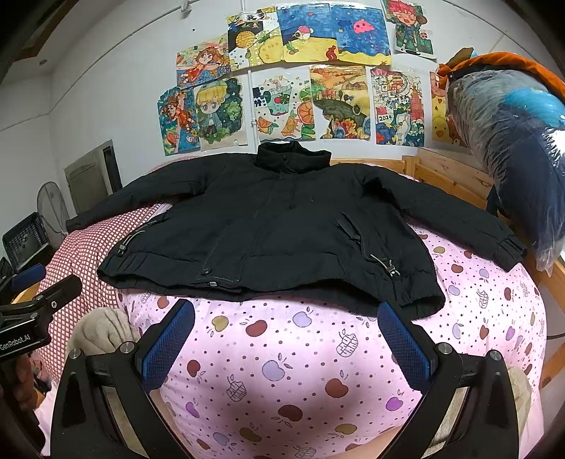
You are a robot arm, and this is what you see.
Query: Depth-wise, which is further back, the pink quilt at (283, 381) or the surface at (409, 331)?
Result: pink quilt at (283, 381)
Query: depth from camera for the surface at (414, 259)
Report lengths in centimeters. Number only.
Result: 22.4
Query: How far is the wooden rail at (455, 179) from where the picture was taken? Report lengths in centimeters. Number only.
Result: 53.2
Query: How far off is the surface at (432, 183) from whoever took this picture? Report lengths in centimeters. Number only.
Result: 67.2
